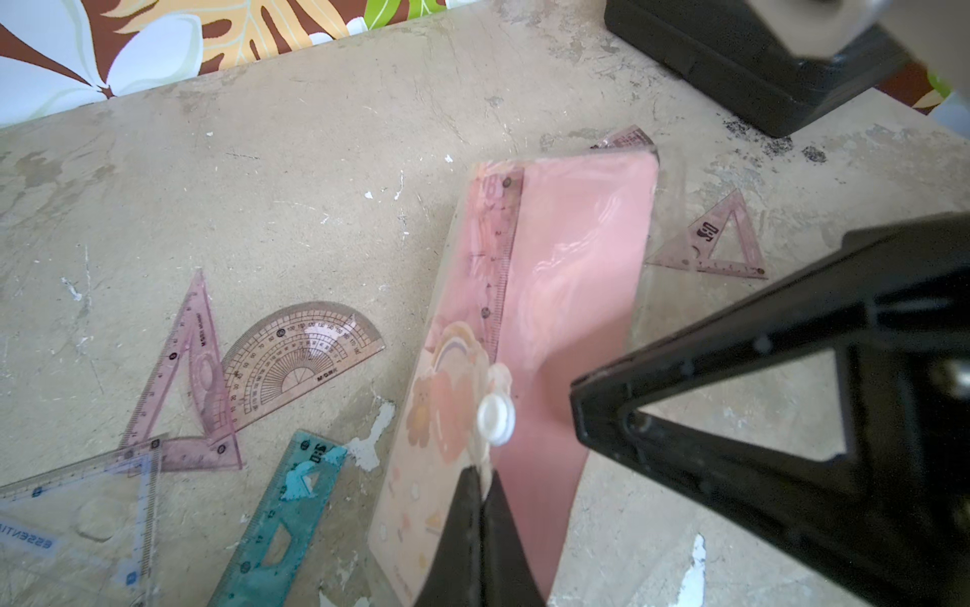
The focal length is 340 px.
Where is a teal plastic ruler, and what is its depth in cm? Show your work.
Location: (278, 519)
Endpoints: (254, 515), (309, 543)
Apparent size = √((309 - 254)² + (543 - 515)²) = 62 px
Real size ≈ 3.0 cm
Distance = focal length × real size / apparent size = 340 × 3.0 / 62 = 16.5 cm
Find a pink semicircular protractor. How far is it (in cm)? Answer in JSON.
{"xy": [302, 354], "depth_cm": 19.9}
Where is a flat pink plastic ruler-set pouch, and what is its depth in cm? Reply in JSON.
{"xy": [572, 274], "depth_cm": 10.2}
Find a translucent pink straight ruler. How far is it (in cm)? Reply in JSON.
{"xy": [497, 252], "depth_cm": 12.1}
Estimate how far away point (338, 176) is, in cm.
27.1
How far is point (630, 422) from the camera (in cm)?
8.9
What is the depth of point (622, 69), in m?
0.347
